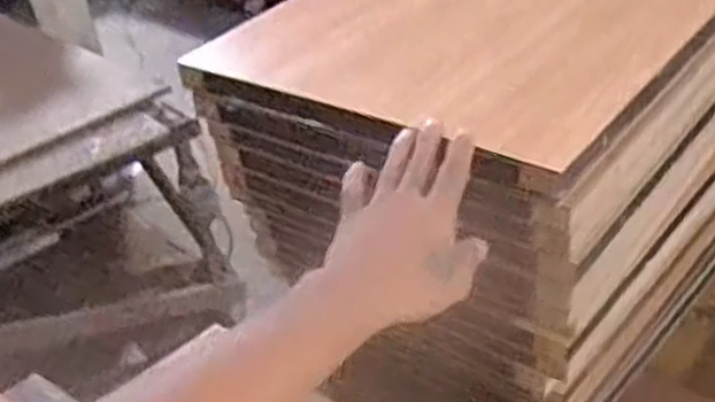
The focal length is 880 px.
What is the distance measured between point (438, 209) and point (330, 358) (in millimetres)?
130

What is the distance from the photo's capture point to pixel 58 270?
2253 mm

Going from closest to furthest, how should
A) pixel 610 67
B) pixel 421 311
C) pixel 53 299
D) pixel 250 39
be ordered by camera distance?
1. pixel 421 311
2. pixel 610 67
3. pixel 250 39
4. pixel 53 299

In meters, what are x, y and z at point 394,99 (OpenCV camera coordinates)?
(0.030, -0.078, 0.689)

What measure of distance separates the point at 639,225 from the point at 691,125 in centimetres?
10.5

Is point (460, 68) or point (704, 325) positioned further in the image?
point (704, 325)

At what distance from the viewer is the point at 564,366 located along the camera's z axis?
0.728 metres

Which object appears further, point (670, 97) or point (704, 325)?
point (704, 325)

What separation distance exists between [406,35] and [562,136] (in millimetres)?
220

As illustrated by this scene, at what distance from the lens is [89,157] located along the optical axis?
5.819ft

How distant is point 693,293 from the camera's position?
0.963 meters

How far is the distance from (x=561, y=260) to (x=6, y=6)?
7.552 ft

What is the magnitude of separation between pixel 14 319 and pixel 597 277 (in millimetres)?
1813

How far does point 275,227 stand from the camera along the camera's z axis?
899 mm

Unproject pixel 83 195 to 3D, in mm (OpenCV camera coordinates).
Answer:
(-646, -10, 2227)

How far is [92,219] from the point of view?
225.2 cm

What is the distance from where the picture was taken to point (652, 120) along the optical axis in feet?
2.254

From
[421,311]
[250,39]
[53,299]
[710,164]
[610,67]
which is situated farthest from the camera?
[53,299]

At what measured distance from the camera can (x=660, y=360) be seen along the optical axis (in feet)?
2.938

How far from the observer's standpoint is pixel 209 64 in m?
0.768

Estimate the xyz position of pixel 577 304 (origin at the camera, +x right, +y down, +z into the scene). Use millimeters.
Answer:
(173, 82, 678)

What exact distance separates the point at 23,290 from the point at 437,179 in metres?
1.857

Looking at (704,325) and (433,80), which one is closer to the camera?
(433,80)
